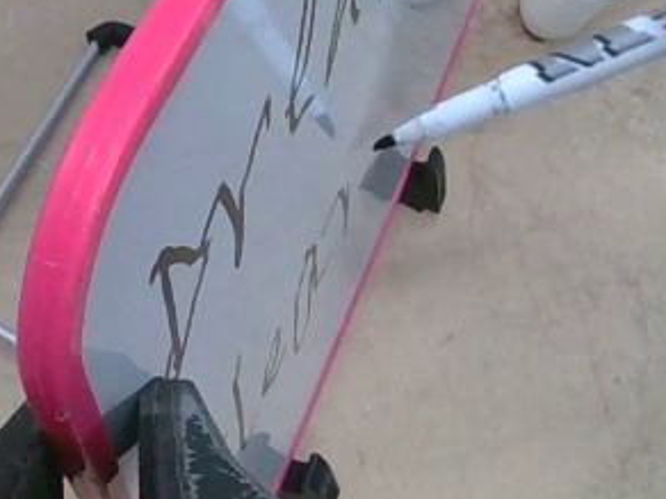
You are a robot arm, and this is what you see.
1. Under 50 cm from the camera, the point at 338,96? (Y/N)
Y
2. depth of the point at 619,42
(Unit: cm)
22.9
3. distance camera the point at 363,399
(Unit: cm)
41.1
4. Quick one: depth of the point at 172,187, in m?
0.122
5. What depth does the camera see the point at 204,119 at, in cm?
12.6
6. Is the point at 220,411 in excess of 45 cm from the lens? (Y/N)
N
